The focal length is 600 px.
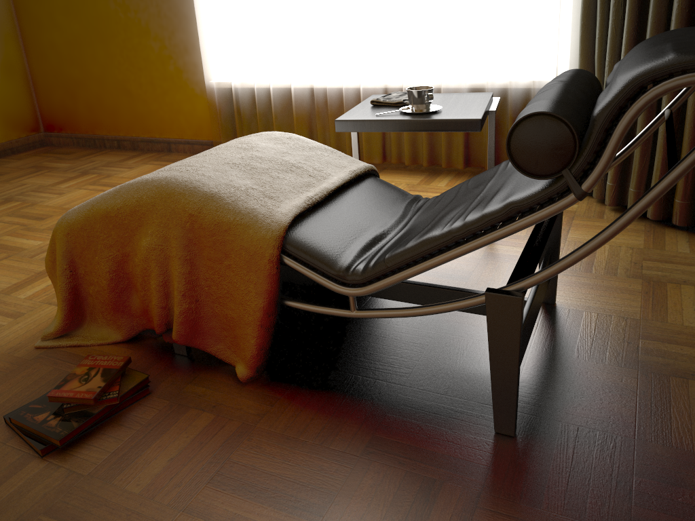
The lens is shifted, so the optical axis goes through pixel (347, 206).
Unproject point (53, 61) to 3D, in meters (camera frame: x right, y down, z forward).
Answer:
(-2.10, -1.03, 4.27)

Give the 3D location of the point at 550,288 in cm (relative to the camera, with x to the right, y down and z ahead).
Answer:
(61, 25, 179)

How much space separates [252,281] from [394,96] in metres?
1.14

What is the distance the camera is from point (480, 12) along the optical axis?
2.83 m

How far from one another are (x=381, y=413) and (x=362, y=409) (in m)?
0.05

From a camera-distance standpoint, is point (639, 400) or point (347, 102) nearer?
point (639, 400)

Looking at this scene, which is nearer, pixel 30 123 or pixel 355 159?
pixel 355 159

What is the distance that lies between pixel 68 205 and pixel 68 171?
2.48ft

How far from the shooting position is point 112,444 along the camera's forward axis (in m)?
1.36

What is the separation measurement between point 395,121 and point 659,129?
1.03 meters

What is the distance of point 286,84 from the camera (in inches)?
135

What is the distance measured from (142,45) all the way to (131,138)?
2.18ft

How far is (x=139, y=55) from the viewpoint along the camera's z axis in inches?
154

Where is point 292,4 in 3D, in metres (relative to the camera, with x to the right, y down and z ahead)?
(-0.29, -1.08, 3.19)

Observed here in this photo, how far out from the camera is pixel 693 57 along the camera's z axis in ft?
3.13

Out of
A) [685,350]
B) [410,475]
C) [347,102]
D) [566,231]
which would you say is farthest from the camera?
[347,102]

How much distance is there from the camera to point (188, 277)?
5.04ft

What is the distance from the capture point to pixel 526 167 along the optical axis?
1.12 meters

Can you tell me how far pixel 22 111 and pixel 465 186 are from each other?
3908 millimetres

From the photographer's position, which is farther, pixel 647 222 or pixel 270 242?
pixel 647 222

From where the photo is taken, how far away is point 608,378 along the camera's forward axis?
57.4 inches

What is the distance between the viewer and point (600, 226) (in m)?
2.35

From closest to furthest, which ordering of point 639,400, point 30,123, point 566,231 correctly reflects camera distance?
point 639,400, point 566,231, point 30,123
